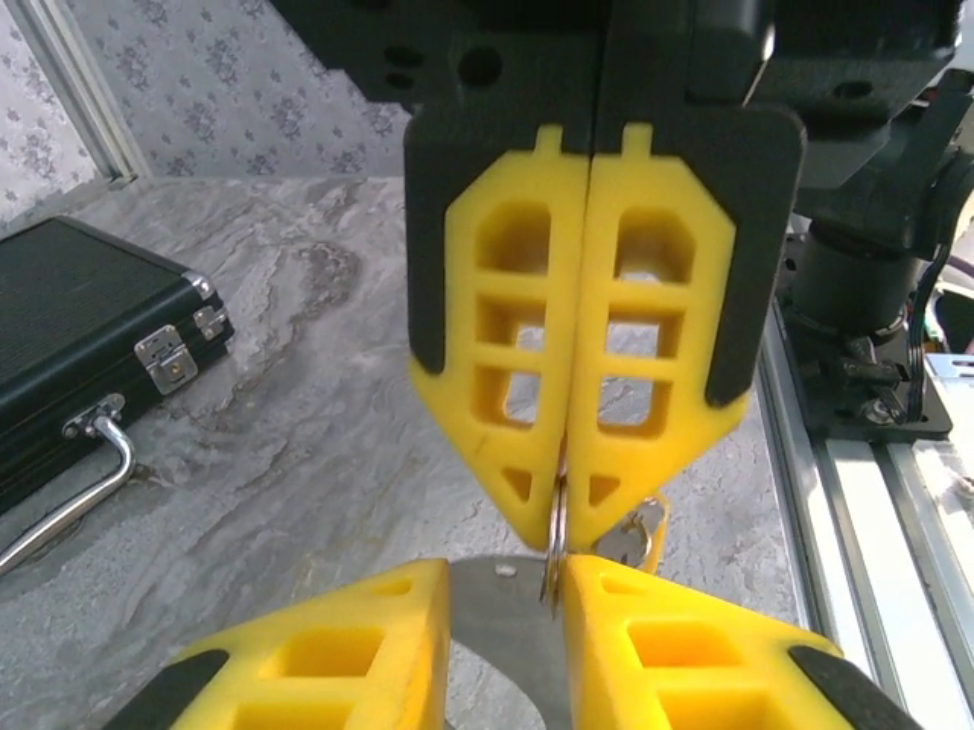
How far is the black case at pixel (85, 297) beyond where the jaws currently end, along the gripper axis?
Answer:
281mm
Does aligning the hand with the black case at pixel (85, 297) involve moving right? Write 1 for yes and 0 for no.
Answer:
0
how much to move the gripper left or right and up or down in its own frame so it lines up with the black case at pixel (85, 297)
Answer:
261mm to the left, 49mm down
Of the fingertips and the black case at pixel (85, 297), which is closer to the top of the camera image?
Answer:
the black case at pixel (85, 297)
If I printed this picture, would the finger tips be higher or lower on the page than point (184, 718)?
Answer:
higher
